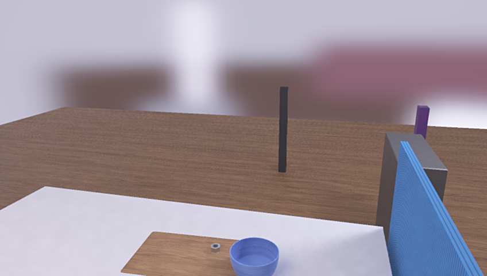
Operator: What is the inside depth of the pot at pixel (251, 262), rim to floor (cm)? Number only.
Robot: 5.1
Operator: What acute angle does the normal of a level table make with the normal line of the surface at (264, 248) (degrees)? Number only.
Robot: 78
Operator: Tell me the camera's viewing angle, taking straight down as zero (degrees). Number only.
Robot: 73
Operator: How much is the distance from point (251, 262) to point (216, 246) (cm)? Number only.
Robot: 12.7
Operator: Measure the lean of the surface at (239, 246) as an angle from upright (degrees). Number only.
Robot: 7
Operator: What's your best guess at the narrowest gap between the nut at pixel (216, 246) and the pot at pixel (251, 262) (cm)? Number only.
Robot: 6.4
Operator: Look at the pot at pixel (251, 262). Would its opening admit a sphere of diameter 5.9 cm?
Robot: yes
